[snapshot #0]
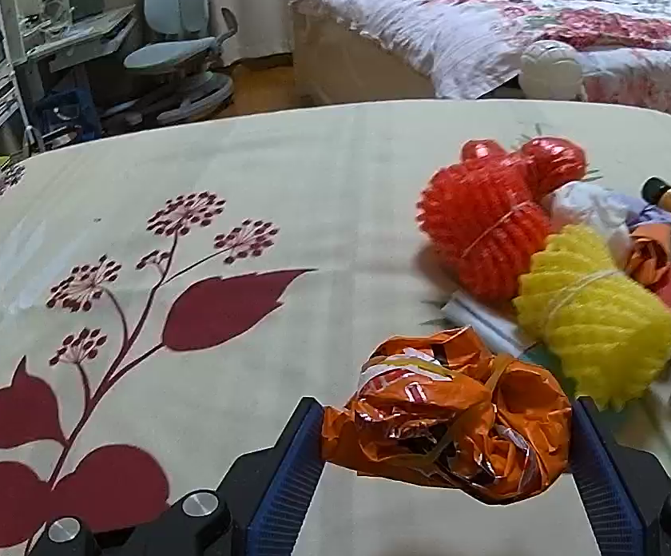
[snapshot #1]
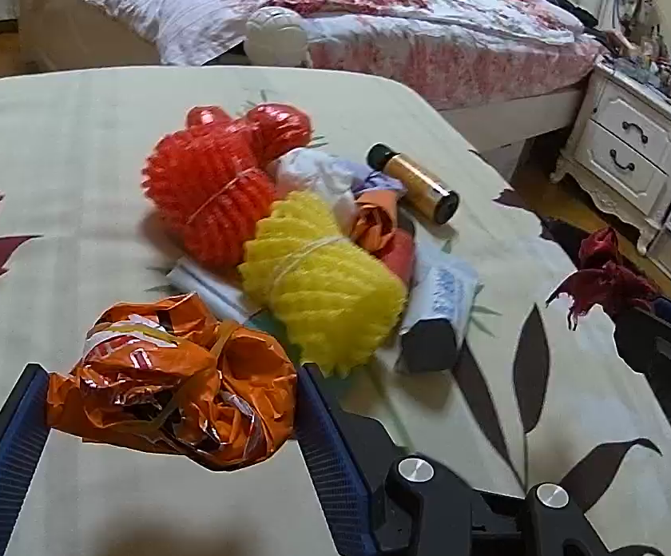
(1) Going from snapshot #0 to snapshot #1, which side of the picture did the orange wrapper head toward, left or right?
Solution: left
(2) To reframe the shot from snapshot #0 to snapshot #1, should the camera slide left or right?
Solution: right
